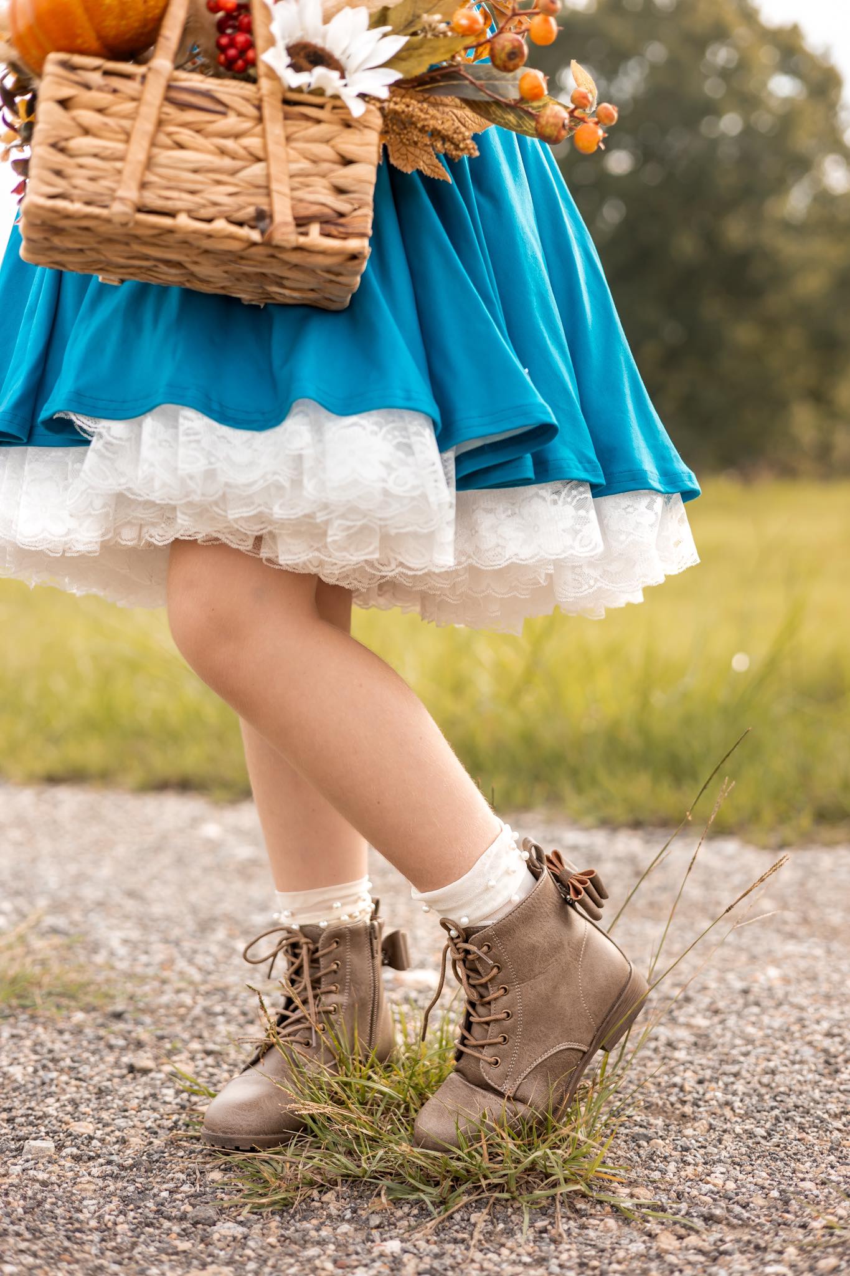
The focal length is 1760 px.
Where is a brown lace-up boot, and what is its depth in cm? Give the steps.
Pixel: (530, 1004)
Edges: (444, 1150), (591, 871)
Span in pixels = √((591 − 444)² + (1150 − 871)²) = 315 px
Actual span ≈ 18.7 cm
Depth = focal length × actual span ÷ span in pixels = 1760 × 18.7 ÷ 315 = 104.5 cm
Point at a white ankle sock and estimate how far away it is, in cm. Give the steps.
Pixel: (483, 886)
Edges: (423, 911), (528, 857)
Span in pixels = √((528 − 423)² + (911 − 857)²) = 118 px
Actual span ≈ 6.9 cm
Depth = focal length × actual span ÷ span in pixels = 1760 × 6.9 ÷ 118 = 102.9 cm
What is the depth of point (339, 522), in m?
0.931
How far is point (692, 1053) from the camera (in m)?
1.247
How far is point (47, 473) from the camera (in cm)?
101.1
